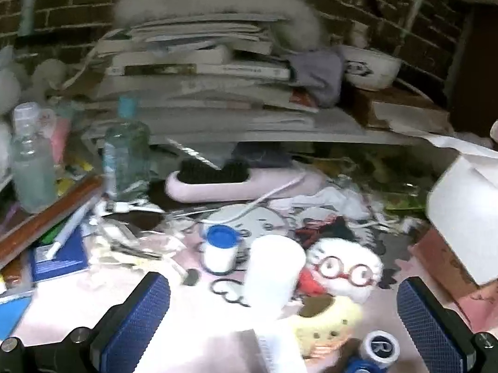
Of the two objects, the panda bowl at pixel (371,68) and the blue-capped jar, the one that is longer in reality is the panda bowl.
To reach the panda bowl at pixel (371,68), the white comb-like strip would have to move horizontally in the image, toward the right.
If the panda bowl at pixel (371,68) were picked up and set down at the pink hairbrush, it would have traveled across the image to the left.
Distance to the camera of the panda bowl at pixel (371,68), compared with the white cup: farther.
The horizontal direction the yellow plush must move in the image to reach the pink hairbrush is left.
